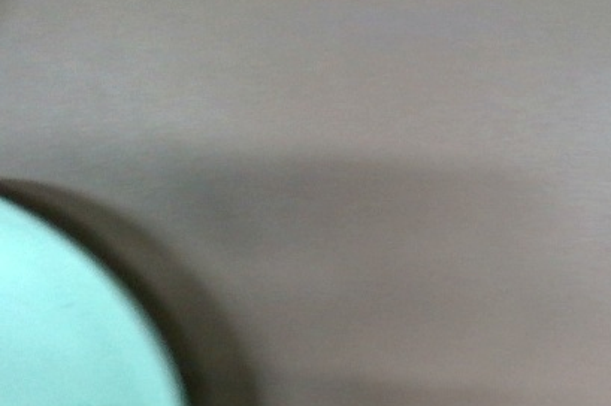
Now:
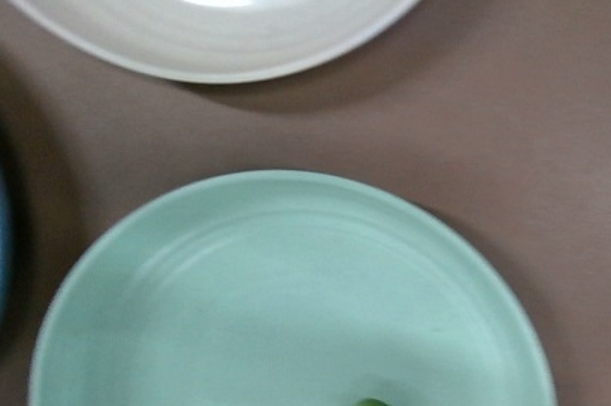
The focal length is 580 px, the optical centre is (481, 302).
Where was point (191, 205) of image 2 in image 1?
out of view
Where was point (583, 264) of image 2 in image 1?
[190, 205]
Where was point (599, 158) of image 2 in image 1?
[169, 88]
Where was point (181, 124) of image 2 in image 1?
out of view
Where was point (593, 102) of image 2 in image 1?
[141, 28]
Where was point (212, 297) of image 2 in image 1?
out of view
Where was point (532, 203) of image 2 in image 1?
[117, 152]
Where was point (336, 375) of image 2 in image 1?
out of view
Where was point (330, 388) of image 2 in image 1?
out of view
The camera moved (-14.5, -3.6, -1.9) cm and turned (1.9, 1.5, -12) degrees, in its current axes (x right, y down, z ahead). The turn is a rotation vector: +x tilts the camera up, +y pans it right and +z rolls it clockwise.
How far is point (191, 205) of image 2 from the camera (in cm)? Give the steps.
Match in image 1: out of view, so can't triangulate
Estimated depth ≈ 20.6 cm
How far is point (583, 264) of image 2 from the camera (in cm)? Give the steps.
Match in image 1: (190, 205)
Lens distortion: small
With the camera's turn undone = (190, 205) rotated by (-1.9, -1.5, 12) degrees = (198, 163)
Disparity in x = 198 - 583 = -385 px
Pixels from centre = 198 - 481 = -283 px
Depth = (focal length · move right - pixels from centre · move ahead) / disparity = (580 · (-14.5) - (-283) · (-1.9)) / (-385) = (-8410 - 537.7) / (-385) = -8947.7 / (-385) = 23.2 cm
